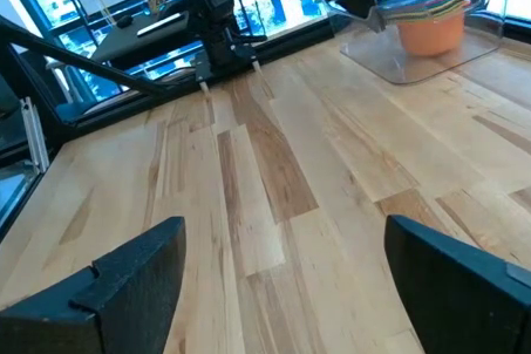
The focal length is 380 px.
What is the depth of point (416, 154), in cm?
36.6
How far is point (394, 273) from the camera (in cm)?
10.0
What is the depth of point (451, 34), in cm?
47.7
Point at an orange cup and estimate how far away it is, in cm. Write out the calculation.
Location: (431, 36)
Edges: (401, 42), (463, 31)
Apparent size = √((463 − 401)² + (42 − 31)²) = 63 px
Actual size ≈ 7.6 cm
Distance = focal length × actual size / apparent size = 380 × 7.6 / 63 = 45.8 cm
